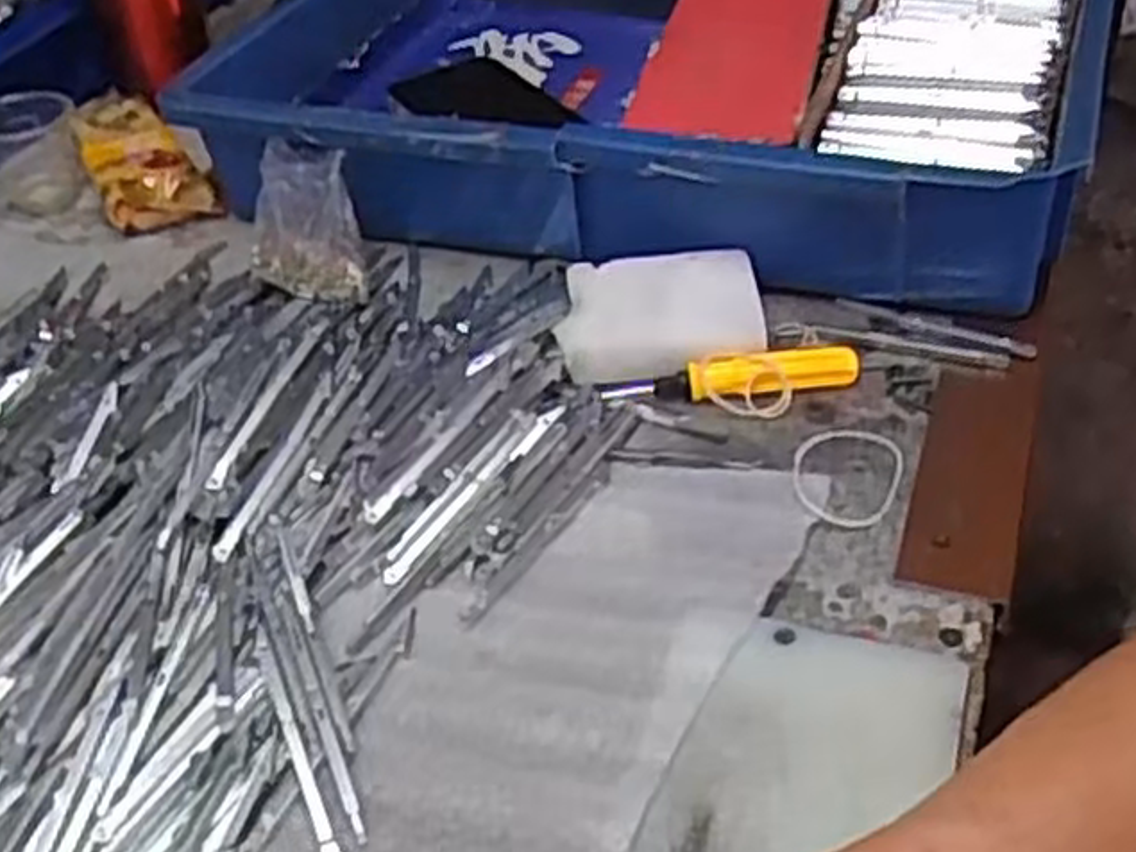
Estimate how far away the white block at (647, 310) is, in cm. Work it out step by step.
Edge pixels: (553, 329), (764, 310)
Real span across the line of sight ≈ 9.0 cm
Span in pixels = sqrt((764 - 553)^2 + (329 - 310)^2) = 212 px
Focal length ≈ 1300 px
Depth = focal length * real span / span in pixels = 1300 * 9.0 / 212 = 55.2 cm
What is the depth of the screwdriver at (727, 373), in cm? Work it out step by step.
Edge pixels: (598, 392), (860, 363)
Real span across the line of sight ≈ 10.9 cm
Span in pixels = sqrt((860 - 598)^2 + (392 - 363)^2) = 264 px
Depth = focal length * real span / span in pixels = 1300 * 10.9 / 264 = 53.7 cm
